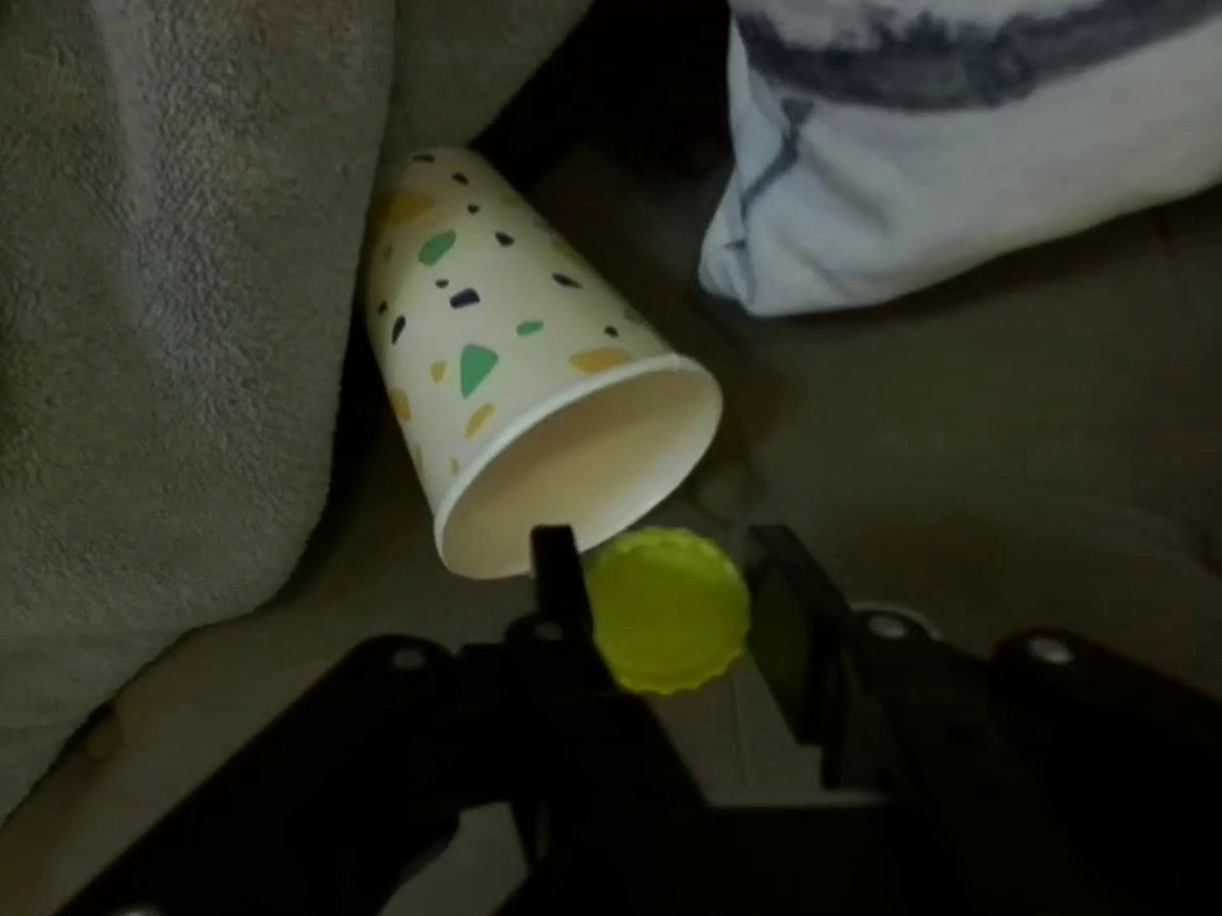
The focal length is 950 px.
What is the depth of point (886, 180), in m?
0.210
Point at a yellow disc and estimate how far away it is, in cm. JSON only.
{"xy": [664, 579], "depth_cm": 16.4}
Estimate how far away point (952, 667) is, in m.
0.122
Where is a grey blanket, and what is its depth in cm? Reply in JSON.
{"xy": [16, 198], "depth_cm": 22.1}
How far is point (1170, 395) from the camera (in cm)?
24.5
